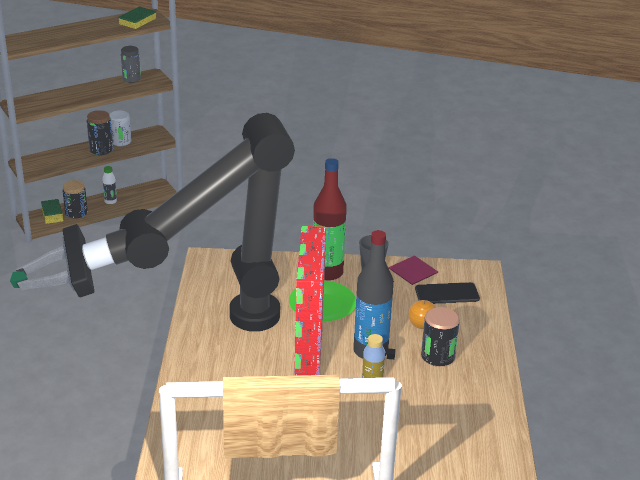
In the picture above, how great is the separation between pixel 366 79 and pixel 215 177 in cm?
297.7

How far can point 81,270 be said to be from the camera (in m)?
2.315

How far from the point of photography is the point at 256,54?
5407mm

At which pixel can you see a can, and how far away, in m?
(440,336), 2.427 m

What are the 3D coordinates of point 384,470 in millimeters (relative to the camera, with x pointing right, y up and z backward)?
(117, -420, -2106)

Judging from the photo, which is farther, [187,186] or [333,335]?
[333,335]

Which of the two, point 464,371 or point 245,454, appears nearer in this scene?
point 245,454

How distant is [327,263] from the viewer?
8.860 ft

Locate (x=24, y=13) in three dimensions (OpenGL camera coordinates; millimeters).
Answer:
(-1463, 1121, -5724)

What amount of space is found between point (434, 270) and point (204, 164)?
196.0cm

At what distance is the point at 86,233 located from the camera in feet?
13.521

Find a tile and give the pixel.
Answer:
[413, 270]

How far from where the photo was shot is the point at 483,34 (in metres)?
5.352

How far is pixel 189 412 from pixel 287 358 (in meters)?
0.262

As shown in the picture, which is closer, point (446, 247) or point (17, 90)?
point (446, 247)

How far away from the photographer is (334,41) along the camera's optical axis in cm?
555.4

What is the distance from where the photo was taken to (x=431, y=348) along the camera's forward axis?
2452mm

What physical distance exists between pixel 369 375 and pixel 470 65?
322.4 centimetres

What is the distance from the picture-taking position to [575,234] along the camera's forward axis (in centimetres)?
420.9
